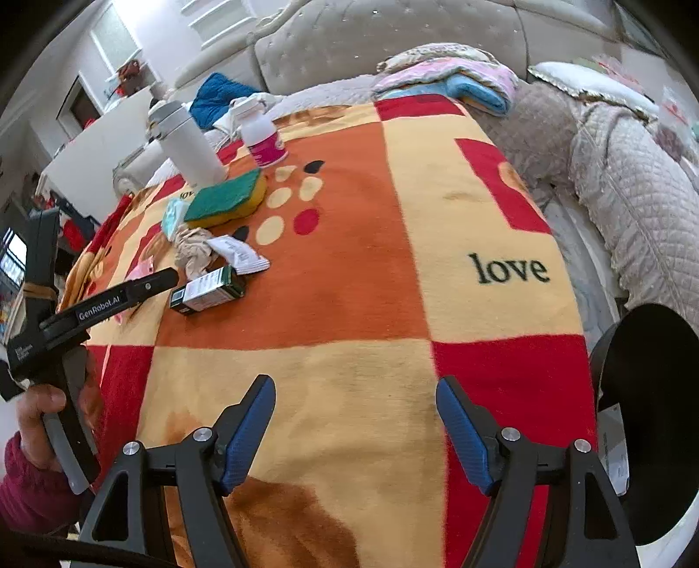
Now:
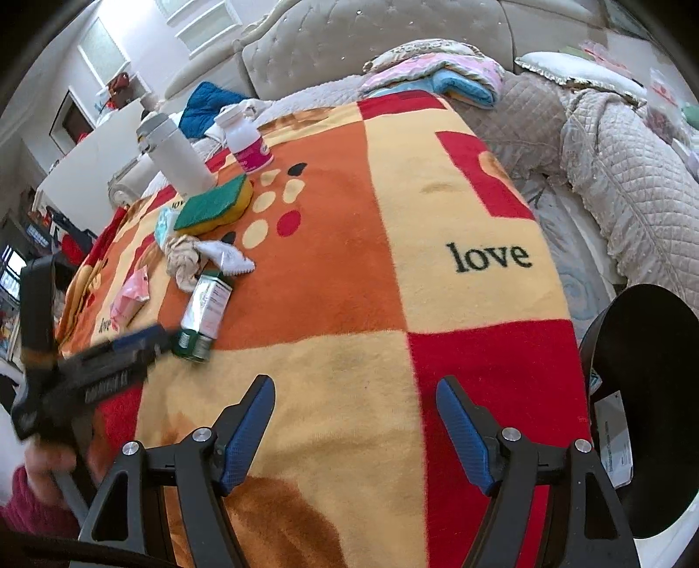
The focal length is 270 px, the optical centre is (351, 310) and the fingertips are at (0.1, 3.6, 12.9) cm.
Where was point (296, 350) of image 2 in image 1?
[314, 354]
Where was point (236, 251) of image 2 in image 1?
[249, 249]
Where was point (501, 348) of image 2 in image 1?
[519, 361]
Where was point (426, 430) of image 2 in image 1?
[447, 439]
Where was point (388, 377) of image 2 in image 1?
[412, 385]
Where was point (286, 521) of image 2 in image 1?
[301, 527]
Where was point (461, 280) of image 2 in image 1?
[483, 291]
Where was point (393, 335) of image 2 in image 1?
[417, 344]
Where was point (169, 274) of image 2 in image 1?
[178, 265]
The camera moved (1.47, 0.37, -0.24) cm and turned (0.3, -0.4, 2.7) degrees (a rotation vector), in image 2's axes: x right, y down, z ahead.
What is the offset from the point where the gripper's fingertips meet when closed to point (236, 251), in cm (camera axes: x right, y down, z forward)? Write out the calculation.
Same point in image 1: (249, 249)
Lens distortion: too large to triangulate
Depth by eye ≈ 22.7 cm
Right of the camera ≈ -10.5 cm
Down from the camera ≈ -5.4 cm
Offset = (right, down, depth) - fingertips = (-10.5, -5.4, 22.7) - (0.1, 3.6, 12.9) = (-10.6, -9.0, 9.8) cm
Is that point where the fingertips would close? no
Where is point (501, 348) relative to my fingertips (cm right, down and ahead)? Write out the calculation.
Same point in image 1: (519, 361)
Lens distortion: too large to triangulate
Depth by eye ≈ 12.7 cm
Right of the camera ≈ 8.0 cm
Down from the camera ≈ 2.0 cm
Offset = (right, down, depth) - fingertips = (8.0, 2.0, 12.7) - (0.1, 3.6, 12.9) = (7.9, -1.6, -0.2) cm
Is that point where the fingertips would close? no
